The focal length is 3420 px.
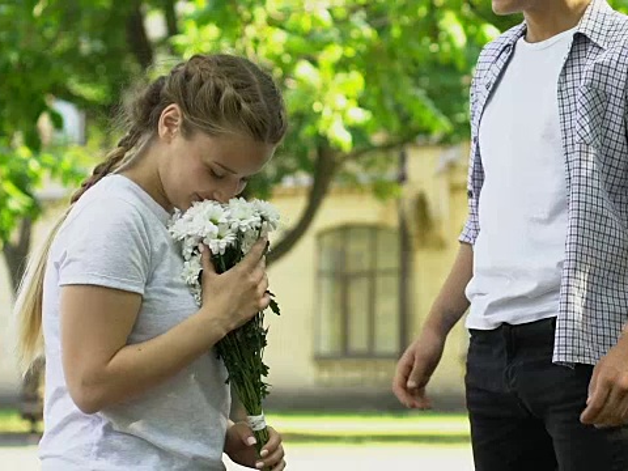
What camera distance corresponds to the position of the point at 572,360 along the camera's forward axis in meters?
6.81

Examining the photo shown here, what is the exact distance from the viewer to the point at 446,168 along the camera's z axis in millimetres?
64783

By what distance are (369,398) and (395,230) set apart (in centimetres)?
463

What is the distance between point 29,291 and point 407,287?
59944mm

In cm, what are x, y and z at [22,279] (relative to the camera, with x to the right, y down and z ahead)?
(-56, 8, 663)

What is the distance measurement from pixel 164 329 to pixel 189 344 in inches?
5.2

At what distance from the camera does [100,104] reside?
1362 inches

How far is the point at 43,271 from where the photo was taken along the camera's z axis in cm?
641

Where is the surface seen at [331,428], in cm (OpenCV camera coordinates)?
(25, 273, 4830)

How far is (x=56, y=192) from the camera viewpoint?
70.4m

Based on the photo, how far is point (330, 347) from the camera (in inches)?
2652

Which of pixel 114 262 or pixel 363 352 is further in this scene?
pixel 363 352

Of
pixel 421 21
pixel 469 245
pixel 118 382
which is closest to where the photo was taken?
pixel 118 382

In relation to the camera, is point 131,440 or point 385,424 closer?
point 131,440

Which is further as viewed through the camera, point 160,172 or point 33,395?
point 33,395

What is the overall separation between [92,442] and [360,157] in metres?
48.5

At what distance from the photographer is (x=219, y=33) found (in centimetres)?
2512

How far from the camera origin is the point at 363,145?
47632 millimetres

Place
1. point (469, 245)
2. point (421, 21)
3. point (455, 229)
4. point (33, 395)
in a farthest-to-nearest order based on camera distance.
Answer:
point (455, 229) → point (33, 395) → point (421, 21) → point (469, 245)

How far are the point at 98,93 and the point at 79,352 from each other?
3348 cm

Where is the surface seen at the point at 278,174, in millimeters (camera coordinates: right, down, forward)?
(-467, -790, 44402)

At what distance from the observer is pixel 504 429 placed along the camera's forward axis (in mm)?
7322

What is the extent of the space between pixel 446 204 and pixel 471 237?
5752cm
